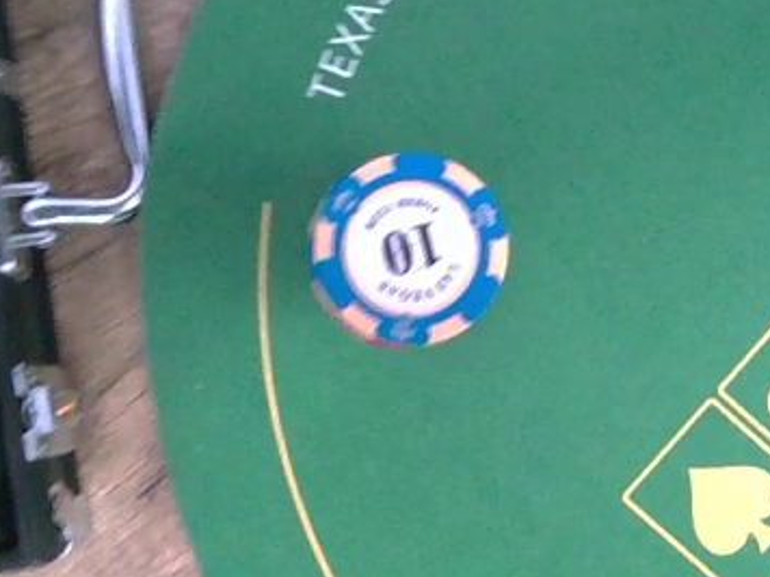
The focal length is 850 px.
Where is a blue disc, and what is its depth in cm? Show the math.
Position in the image: (409, 232)
Opposite edges: (312, 249), (509, 249)
Apparent span = 509 - 312 = 197 px
Real span ≈ 4.1 cm
Distance from the camera = focal length · real span / apparent span = 850 · 4.1 / 197 = 17.7 cm
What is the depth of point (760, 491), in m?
0.27
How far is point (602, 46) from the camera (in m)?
0.27
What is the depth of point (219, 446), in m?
0.27
